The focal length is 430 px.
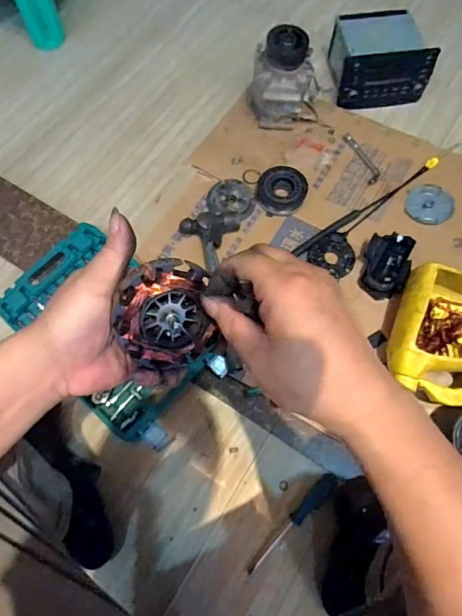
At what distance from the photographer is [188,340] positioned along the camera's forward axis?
12.17 inches

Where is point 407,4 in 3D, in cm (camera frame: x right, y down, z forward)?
(48.8, -83.9, 118.5)

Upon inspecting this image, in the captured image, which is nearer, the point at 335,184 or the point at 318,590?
the point at 318,590

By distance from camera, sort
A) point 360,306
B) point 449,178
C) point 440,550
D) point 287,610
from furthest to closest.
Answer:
point 449,178, point 360,306, point 287,610, point 440,550

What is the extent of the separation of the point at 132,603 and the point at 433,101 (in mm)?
1249

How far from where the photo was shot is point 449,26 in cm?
116.2

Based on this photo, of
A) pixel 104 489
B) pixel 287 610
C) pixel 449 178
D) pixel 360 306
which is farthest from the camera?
pixel 449 178

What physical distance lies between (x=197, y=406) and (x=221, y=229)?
355 mm

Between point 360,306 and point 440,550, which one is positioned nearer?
point 440,550

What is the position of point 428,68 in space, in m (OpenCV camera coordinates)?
(0.458, -0.555, 0.992)

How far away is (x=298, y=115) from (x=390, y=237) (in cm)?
40.3

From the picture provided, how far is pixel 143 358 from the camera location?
30.1cm

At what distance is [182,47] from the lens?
1184 mm

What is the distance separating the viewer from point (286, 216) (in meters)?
0.930

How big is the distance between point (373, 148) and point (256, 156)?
0.275 meters

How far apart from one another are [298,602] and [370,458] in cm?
57.6

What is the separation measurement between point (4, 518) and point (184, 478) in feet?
1.377

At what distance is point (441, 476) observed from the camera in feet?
0.732

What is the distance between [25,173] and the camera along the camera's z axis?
1001 mm

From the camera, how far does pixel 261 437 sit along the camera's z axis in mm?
758

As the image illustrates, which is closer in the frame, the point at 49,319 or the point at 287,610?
the point at 49,319

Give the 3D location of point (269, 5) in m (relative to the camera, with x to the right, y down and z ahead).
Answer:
(0.109, -0.860, 1.219)

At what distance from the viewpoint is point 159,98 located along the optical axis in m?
1.096
